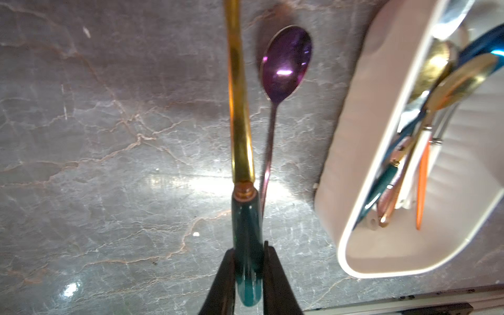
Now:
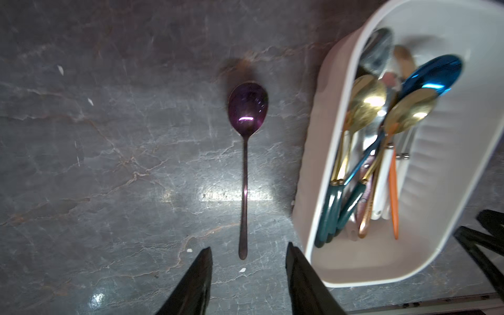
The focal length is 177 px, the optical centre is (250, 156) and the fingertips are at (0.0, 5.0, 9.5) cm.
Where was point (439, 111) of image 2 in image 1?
[480, 94]
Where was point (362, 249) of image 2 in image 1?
[383, 239]
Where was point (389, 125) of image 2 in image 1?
[434, 101]
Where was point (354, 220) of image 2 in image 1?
[375, 208]
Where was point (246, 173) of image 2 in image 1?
[271, 147]
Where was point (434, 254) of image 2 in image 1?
[461, 246]
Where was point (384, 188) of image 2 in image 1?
[413, 175]
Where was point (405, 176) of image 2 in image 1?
[434, 163]
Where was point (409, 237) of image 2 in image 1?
[433, 229]
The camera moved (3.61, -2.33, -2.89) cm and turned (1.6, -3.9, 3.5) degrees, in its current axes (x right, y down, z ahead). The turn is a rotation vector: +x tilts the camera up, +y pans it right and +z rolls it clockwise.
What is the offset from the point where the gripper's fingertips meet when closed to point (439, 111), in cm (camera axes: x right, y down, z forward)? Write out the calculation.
In image 1: (480, 94)
Lens distortion: small
Corrected for the turn = (480, 94) rotated by (-1.6, 3.9, -3.5) degrees = (508, 78)
Shift in x = 508 - 439 = 69 px
Pixels from centre = 508 - 250 = 258 px
Depth = (focal length · move right - pixels from centre · move ahead) / shift = (177 · 3.61 - 258 · (-2.89)) / 69 = (638.97 - (-745.62)) / 69 = 1384.59 / 69 = 20.1 cm
Right of the camera ≈ 21.5 cm
Down from the camera ≈ -4.7 cm
From the fingertips = (right, down, depth) - fingertips = (21.5, -4.7, 20.1) - (0.0, 5.0, 9.5) = (21.5, -9.7, 10.6) cm
Between the fingers? no
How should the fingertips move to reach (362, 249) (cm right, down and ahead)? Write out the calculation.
In image 1: (383, 239)
Lens distortion: small
Corrected for the turn = (383, 239) rotated by (-1.6, 3.9, -3.5) degrees = (410, 241)
Shift in x = 410 - 362 = 48 px
Pixels from centre = 410 - 250 = 160 px
Depth = (focal length · move right - pixels from centre · move ahead) / shift = (177 · 3.61 - 160 · (-2.89)) / 48 = (638.97 - (-462.4)) / 48 = 1101.37 / 48 = 22.9 cm
Right of the camera ≈ 14.5 cm
Down from the camera ≈ 11.3 cm
From the fingertips = (right, down, depth) - fingertips = (14.5, 11.3, 22.9) - (0.0, 5.0, 9.5) = (14.5, 6.3, 13.4) cm
Between the fingers? no
